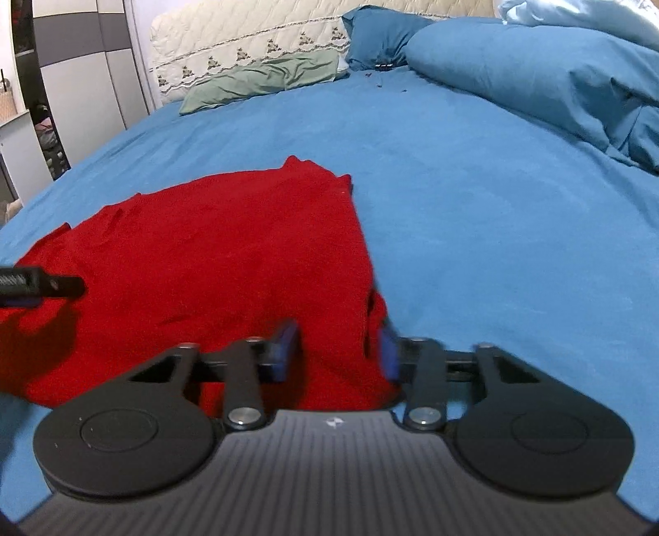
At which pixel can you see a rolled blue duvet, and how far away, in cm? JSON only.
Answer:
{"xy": [536, 78], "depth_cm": 28.2}

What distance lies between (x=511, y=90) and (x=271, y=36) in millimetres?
1254

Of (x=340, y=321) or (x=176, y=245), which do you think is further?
(x=176, y=245)

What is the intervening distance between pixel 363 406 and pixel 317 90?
0.835m

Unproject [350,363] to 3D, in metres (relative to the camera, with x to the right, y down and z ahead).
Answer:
(0.007, 0.041, 0.114)

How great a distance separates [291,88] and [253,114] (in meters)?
0.400

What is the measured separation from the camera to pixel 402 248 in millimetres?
168

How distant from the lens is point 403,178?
9.36 inches

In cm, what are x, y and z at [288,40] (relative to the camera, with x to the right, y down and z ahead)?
(-21.1, -101.0, 115.1)

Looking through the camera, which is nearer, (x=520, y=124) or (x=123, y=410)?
(x=123, y=410)

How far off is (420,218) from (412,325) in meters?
0.082

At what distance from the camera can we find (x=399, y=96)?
1.739ft

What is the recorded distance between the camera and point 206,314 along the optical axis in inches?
5.75

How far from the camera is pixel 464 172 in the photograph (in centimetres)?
23.3

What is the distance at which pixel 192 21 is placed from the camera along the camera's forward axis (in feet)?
3.544

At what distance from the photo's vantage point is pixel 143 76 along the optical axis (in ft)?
4.306

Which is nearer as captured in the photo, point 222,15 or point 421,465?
point 421,465

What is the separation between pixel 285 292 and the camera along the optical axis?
5.78 inches
